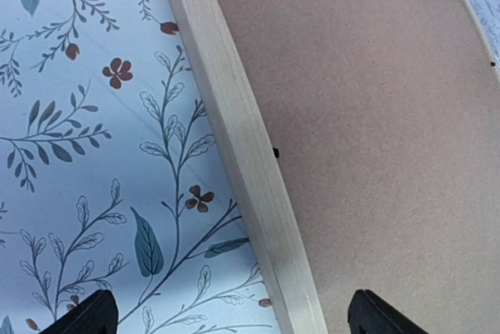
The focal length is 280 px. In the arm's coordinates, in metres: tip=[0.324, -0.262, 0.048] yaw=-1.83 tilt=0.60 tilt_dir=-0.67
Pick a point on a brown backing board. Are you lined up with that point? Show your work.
Brown backing board: at (373, 81)
Going straight down, the gripper lands at: (210, 276)
Error right in the image ~ 0.110 m
Error up in the image ~ 0.118 m
Image right, in the arm's axes = (cos(yaw), sin(yaw)) = (cos(-1.83), sin(-1.83)) = (-0.256, -0.967)
Image up, in the arm's axes = (-sin(yaw), cos(yaw)) = (0.967, -0.256)
Move = error right * image right + error up * image up = 0.110 * (-0.256, -0.967) + 0.118 * (0.967, -0.256) = (0.086, -0.137) m
Target = tip + move = (0.324, -0.262) + (0.086, -0.137) = (0.410, -0.399) m
Length of the move = sqrt(0.086**2 + (-0.137)**2) = 0.162 m
Lined up (within 0.02 m)? 0.162 >= 0.02, so no
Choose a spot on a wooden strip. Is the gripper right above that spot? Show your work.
Wooden strip: at (236, 120)
Going straight down, the gripper lands at: (210, 276)
Error right in the image ~ 0.008 m
Error up in the image ~ 0.077 m
Image right, in the arm's axes = (cos(yaw), sin(yaw)) = (cos(-1.83), sin(-1.83)) = (-0.256, -0.967)
Image up, in the arm's axes = (-sin(yaw), cos(yaw)) = (0.967, -0.256)
Move = error right * image right + error up * image up = 0.008 * (-0.256, -0.967) + 0.077 * (0.967, -0.256) = (0.072, -0.027) m
Target = tip + move = (0.324, -0.262) + (0.072, -0.027) = (0.396, -0.289) m
Length of the move = sqrt(0.072**2 + (-0.027)**2) = 0.077 m
Lined up (within 0.02 m)? 0.077 >= 0.02, so no
